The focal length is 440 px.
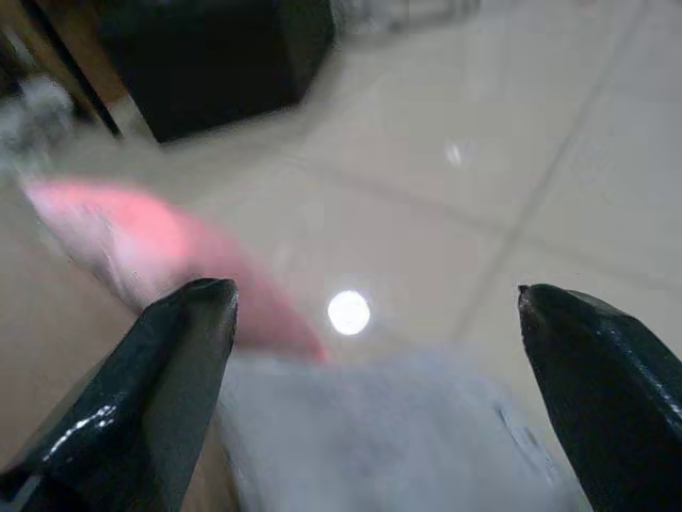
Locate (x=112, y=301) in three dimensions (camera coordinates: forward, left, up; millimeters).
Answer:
(349, 186, -36)

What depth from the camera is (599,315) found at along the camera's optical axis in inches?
3.07

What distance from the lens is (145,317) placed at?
0.245ft

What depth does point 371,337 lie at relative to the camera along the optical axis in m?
0.677

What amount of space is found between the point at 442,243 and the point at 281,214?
31.5 cm

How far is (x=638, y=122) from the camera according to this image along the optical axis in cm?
90.5

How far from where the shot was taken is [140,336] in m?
0.069

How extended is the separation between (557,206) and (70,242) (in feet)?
2.527

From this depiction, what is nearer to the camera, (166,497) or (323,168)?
(166,497)

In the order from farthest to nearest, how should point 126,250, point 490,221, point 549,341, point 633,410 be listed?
1. point 490,221
2. point 126,250
3. point 549,341
4. point 633,410

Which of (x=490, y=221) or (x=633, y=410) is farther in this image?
(x=490, y=221)

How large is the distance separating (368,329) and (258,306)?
0.868 feet

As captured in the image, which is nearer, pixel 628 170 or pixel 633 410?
pixel 633 410

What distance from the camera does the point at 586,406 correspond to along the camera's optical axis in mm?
76

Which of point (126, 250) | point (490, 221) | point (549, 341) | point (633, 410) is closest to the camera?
point (633, 410)

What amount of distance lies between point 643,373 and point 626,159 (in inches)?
37.88

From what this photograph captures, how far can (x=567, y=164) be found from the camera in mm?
861

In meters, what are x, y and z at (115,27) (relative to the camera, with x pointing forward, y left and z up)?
(0.853, 0.450, 0.451)

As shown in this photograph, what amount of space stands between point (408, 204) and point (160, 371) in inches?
31.52

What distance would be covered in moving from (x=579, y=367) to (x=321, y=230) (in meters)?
0.756

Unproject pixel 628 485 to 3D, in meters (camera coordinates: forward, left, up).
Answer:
(0.066, -0.043, -0.035)

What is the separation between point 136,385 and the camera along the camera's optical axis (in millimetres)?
61

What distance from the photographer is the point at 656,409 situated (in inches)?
2.38
